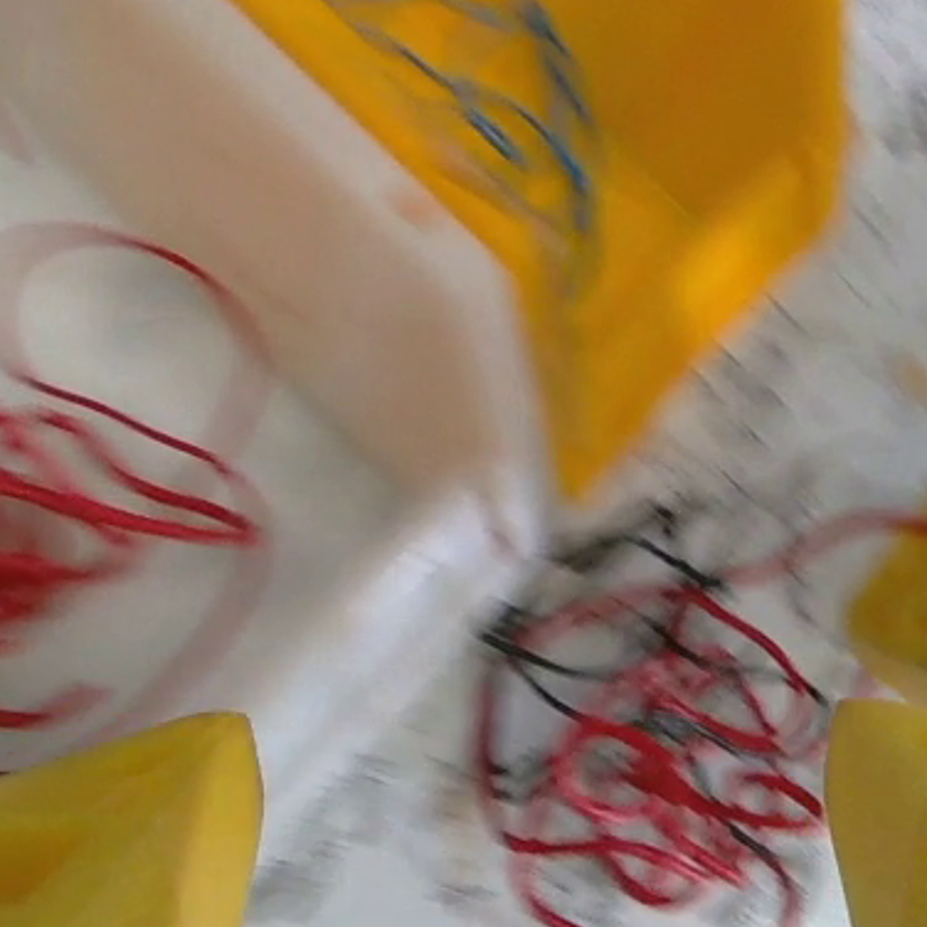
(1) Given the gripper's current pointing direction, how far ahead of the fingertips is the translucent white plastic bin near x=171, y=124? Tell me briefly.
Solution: The translucent white plastic bin near x=171, y=124 is 11 centimeters ahead.
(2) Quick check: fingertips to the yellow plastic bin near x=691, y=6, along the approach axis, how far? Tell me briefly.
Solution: It's 18 centimeters.
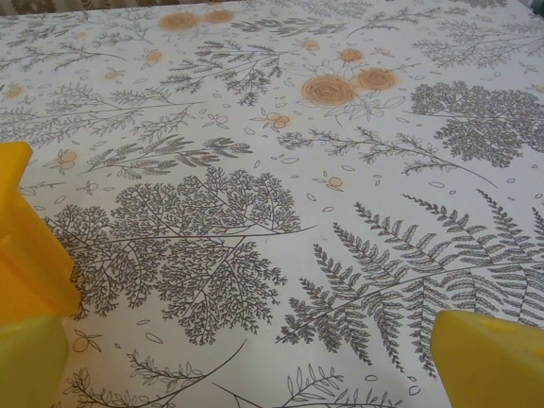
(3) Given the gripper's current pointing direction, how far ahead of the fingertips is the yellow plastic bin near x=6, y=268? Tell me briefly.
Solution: The yellow plastic bin near x=6, y=268 is 4 centimeters ahead.
